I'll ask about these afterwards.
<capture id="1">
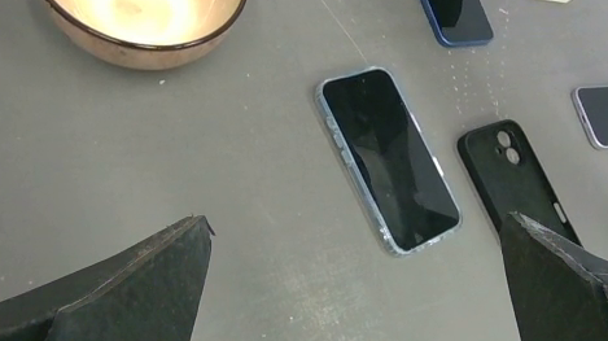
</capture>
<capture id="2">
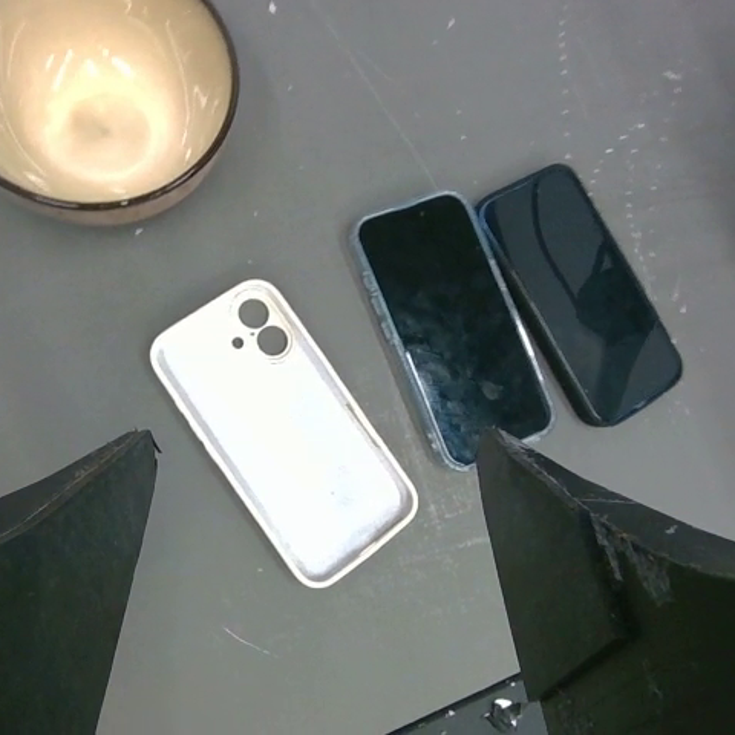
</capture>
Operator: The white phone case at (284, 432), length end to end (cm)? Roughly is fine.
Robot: 16 cm
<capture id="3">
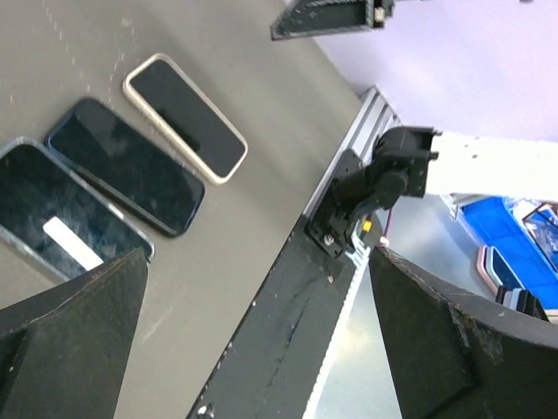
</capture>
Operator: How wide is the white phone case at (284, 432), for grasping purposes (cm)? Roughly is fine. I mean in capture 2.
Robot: 8 cm
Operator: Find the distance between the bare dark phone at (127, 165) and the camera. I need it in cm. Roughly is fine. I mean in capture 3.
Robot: 38 cm
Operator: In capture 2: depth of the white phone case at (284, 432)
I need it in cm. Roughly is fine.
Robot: 31 cm
